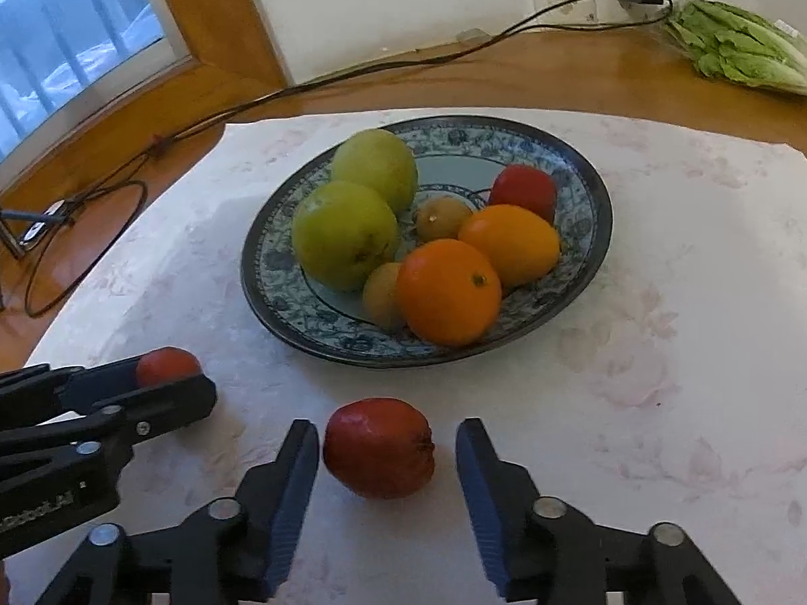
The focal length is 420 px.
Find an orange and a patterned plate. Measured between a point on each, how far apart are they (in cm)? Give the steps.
Orange: pixel (446, 283), depth ~ 12.7 cm
Patterned plate: pixel (461, 152), depth ~ 22.6 cm
Gap across the image ~ 9.1 cm
Depth gap = 22.6 - 12.7 = 9.9 cm
Distance = sqrt(gap across the image**2 + depth gap**2) = sqrt(9.1**2 + 9.9**2) = 13.4 cm
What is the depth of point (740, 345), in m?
0.119
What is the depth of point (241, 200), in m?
0.271
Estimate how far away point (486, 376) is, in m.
0.146
